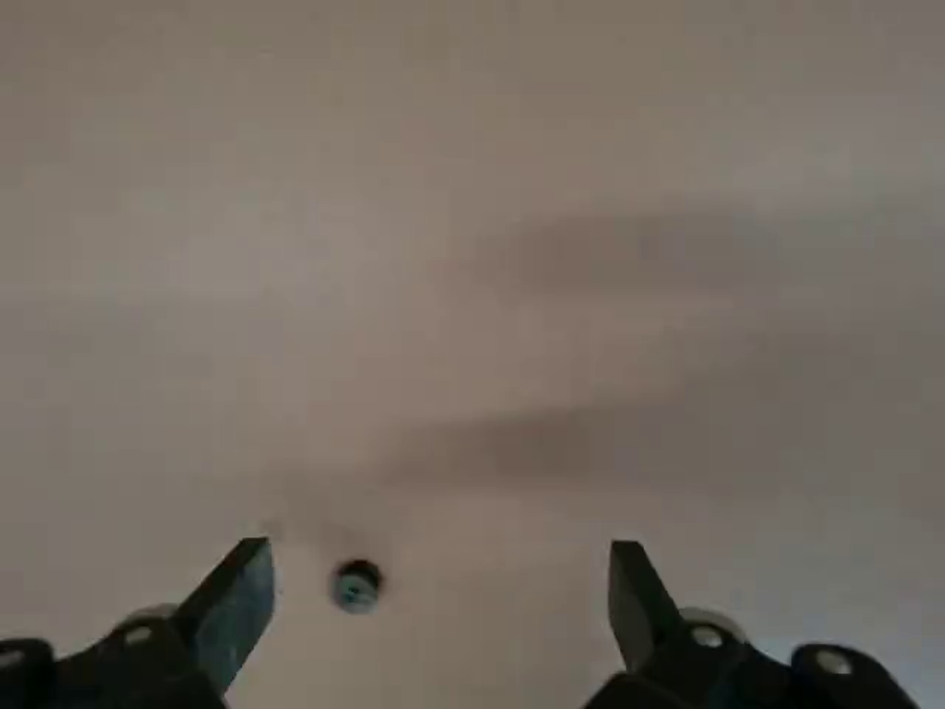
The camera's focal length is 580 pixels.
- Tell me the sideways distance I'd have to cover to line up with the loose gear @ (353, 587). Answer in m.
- I'd say 0.048 metres left.
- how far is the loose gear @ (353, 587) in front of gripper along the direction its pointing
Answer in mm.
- The loose gear @ (353, 587): 93 millimetres.
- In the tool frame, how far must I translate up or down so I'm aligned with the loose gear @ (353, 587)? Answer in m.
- Go 0.063 metres down.
